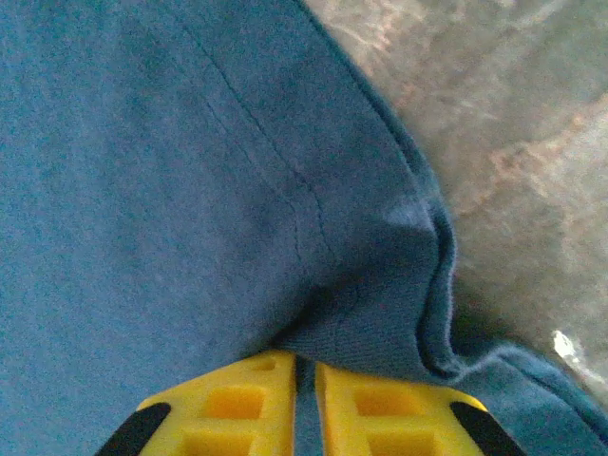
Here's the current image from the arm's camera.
The horizontal and vertical correction to target the blue cloth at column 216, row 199 is 0.021 m to the left and 0.041 m up.
The along-axis distance from the fingertips to the blue cloth works out to 0.010 m.
